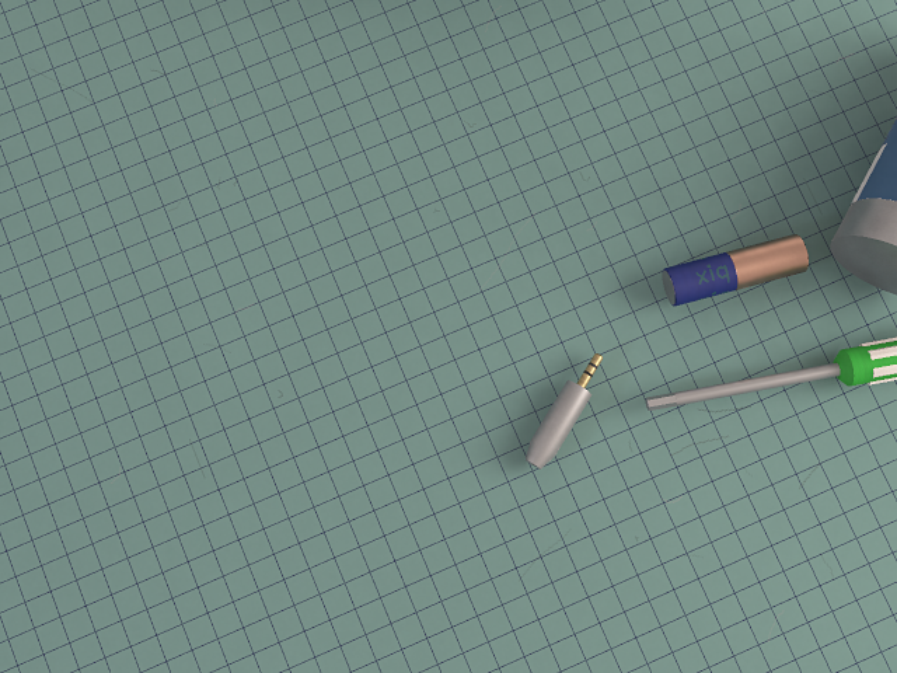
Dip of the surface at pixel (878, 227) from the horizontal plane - 40 deg
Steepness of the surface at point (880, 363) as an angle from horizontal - 8 deg
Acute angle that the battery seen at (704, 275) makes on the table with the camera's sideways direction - 15 deg
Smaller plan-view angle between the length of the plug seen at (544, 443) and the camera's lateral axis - 58 deg
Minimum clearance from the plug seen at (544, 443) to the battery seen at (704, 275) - 1.3 inches
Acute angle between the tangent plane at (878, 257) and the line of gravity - 0 deg
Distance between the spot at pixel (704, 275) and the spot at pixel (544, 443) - 3.2 inches
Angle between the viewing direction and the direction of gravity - 9 deg
